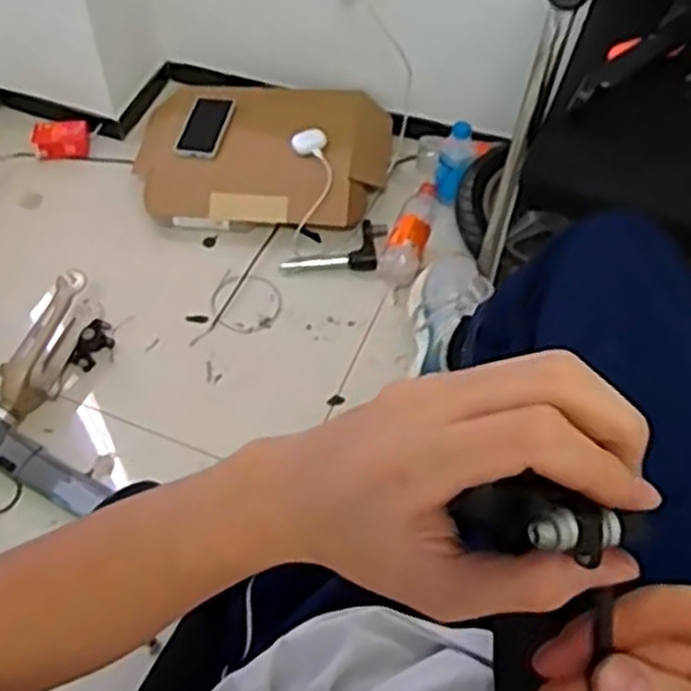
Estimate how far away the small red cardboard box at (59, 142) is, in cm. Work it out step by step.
Edge pixels: (30, 141), (90, 139)
Real span ≈ 11.8 cm
Span in the image = √((90 − 30)² + (141 − 139)²) = 60 px
Focal length ≈ 840 px
Depth = focal length × real span ÷ span in the image = 840 × 11.8 ÷ 60 = 165.2 cm
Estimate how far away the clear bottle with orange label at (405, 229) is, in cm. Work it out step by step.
Edge pixels: (431, 182), (389, 284)
Real span ≈ 19.0 cm
Span in the image = √((431 − 389)² + (284 − 182)²) = 110 px
Depth = focal length × real span ÷ span in the image = 840 × 19.0 ÷ 110 = 145.1 cm
